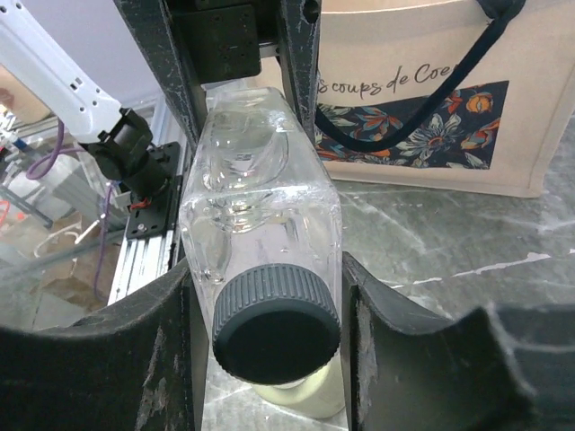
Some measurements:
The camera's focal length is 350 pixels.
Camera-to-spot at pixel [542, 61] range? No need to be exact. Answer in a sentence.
The distance from the camera to the spot at pixel [542, 61] is 29 cm.

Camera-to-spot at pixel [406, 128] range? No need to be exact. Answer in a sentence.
The distance from the camera to the spot at pixel [406, 128] is 34 cm.

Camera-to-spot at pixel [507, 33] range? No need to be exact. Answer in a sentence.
The distance from the camera to the spot at pixel [507, 33] is 28 cm.

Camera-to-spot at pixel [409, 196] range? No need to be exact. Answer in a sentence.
The distance from the camera to the spot at pixel [409, 196] is 46 cm.

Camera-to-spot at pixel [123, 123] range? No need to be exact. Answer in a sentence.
The distance from the camera to the spot at pixel [123, 123] is 49 cm.

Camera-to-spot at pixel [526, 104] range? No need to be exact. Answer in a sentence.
The distance from the camera to the spot at pixel [526, 104] is 34 cm.

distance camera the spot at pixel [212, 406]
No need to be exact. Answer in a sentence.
The picture puts the spot at pixel [212, 406] at a depth of 38 cm.

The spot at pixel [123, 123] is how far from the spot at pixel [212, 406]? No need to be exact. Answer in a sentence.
The spot at pixel [212, 406] and the spot at pixel [123, 123] sit about 38 cm from each other.

